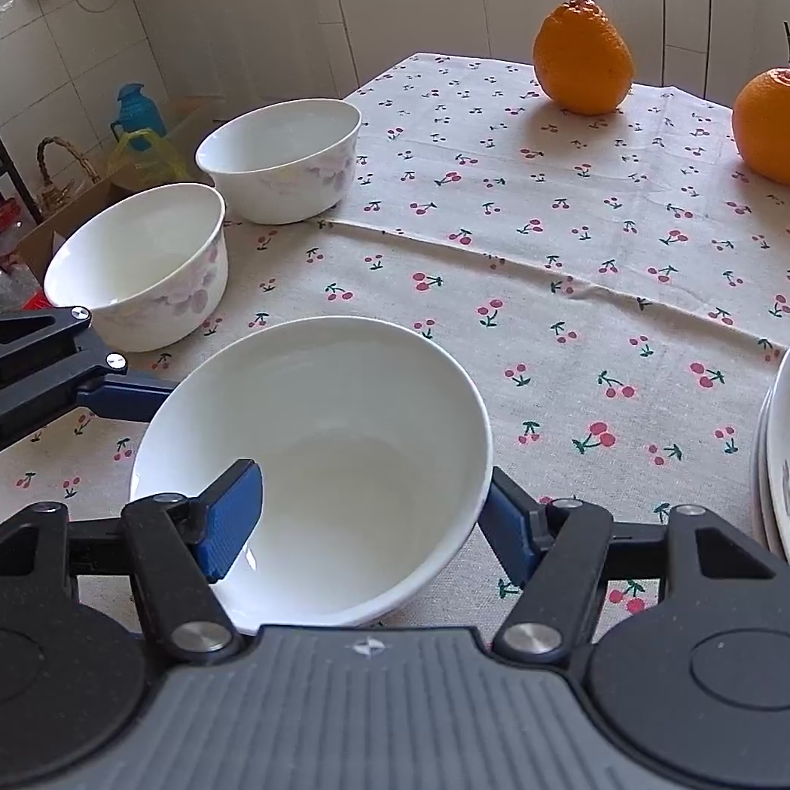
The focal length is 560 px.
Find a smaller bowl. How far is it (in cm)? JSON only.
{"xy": [284, 176], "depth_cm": 30.9}
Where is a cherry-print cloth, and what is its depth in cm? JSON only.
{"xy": [619, 285], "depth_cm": 27.0}
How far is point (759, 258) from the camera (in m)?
0.27
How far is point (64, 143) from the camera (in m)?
1.26
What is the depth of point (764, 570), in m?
0.07
